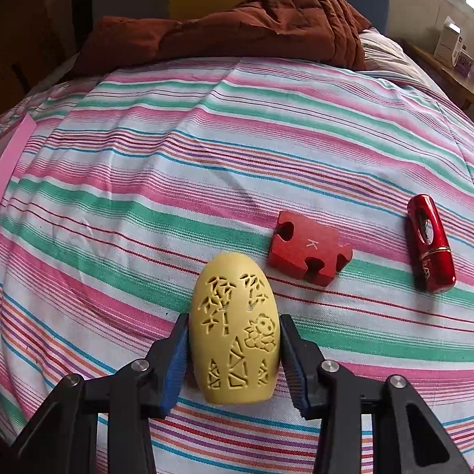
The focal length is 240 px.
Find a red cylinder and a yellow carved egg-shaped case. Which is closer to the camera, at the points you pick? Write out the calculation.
Red cylinder: at (432, 242), depth ≈ 11.7 cm
Yellow carved egg-shaped case: at (234, 336), depth ≈ 9.6 cm
Comparison: 9.6 < 11.7
Closer to the camera: yellow carved egg-shaped case
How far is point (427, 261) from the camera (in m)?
0.116
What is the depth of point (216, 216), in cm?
14.9
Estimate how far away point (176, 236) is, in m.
0.143
